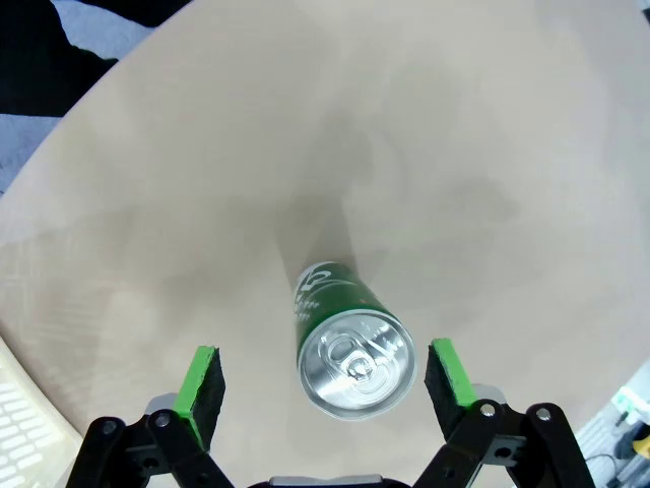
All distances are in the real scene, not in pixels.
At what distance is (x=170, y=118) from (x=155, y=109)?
15 mm

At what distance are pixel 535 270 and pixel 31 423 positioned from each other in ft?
1.624

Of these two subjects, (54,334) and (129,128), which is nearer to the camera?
(129,128)

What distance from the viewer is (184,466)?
0.244ft

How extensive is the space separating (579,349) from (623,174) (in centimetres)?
18.6

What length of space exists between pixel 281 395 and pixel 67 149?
0.277m

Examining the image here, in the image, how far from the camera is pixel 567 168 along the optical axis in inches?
10.89

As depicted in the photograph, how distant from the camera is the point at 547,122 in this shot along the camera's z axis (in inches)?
10.58

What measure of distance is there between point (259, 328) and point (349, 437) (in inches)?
5.23

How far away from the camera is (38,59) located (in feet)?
1.187

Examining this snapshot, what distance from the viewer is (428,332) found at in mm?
292

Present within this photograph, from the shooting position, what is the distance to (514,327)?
298mm

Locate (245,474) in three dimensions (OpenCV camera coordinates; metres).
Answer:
(-0.077, 0.217, 0.307)

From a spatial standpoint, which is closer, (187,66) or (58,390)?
(187,66)

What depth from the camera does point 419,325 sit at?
290 millimetres

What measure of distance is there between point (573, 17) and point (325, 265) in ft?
1.137

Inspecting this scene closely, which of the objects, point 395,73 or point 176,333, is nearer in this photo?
point 395,73

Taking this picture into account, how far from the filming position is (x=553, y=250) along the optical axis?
0.288 metres

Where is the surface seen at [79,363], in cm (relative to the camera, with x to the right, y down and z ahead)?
(-22.7, 10.5, 27.9)

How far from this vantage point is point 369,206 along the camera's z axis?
27.2cm

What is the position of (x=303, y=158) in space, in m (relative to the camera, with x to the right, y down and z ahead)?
(-0.016, -0.067, 0.263)
